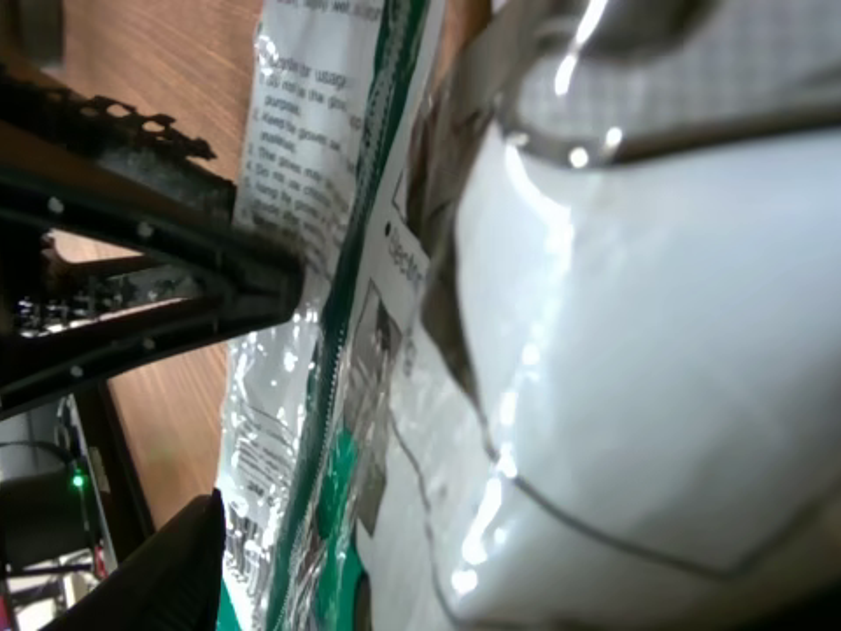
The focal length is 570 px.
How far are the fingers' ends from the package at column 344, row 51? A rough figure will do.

Distance is 8 centimeters.

